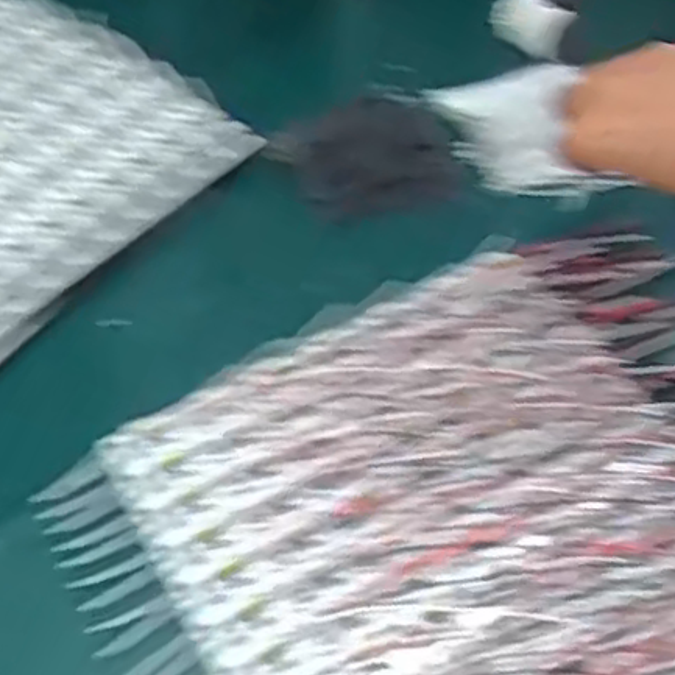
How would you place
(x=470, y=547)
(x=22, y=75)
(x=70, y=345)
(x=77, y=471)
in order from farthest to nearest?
(x=22, y=75), (x=70, y=345), (x=77, y=471), (x=470, y=547)

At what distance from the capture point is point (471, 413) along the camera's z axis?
1.672 ft

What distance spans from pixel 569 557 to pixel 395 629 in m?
0.085

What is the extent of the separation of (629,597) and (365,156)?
0.316 meters

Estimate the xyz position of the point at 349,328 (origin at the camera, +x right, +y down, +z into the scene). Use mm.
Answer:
(8, -5, 556)

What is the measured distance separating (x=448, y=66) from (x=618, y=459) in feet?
1.260

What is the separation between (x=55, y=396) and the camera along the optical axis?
0.555 metres

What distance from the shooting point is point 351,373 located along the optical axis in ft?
1.744

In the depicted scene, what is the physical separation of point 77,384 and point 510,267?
9.66 inches

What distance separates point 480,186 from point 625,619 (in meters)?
0.290

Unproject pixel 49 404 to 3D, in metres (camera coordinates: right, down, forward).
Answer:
(-0.150, 0.035, 0.552)

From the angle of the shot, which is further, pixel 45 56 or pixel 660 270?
pixel 45 56

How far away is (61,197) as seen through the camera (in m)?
0.597

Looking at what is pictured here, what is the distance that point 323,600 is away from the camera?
1.502 feet

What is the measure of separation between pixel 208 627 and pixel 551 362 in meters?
0.214

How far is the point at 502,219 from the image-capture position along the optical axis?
1.974 feet

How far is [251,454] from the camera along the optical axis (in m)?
0.510

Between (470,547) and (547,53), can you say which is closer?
(470,547)

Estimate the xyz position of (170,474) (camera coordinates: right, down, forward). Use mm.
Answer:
(-80, 67, 509)

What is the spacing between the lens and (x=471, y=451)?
1.622 feet

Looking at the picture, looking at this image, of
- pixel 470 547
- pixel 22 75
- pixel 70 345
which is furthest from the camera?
pixel 22 75

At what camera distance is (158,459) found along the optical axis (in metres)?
0.515

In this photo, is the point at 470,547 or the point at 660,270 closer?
the point at 470,547
